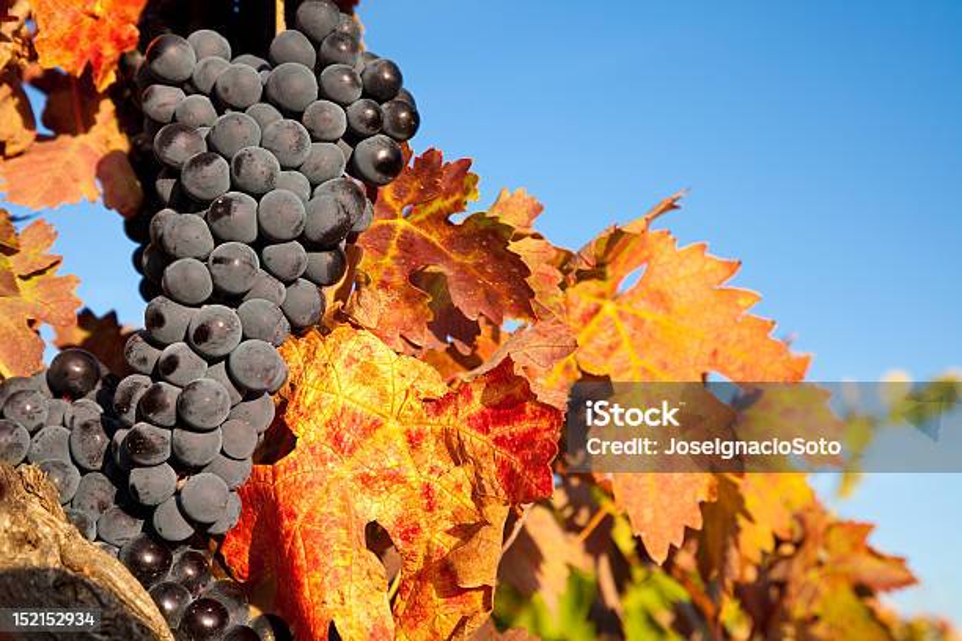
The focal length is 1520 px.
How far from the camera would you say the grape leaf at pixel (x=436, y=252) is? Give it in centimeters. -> 49.4 centimeters
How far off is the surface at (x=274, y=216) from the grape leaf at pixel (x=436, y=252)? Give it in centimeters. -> 7.4 centimeters
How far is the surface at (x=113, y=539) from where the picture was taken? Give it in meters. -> 0.431 meters
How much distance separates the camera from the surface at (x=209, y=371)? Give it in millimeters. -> 435 millimeters
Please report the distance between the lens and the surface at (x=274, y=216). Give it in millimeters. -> 436 millimeters
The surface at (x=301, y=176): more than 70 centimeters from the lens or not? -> No
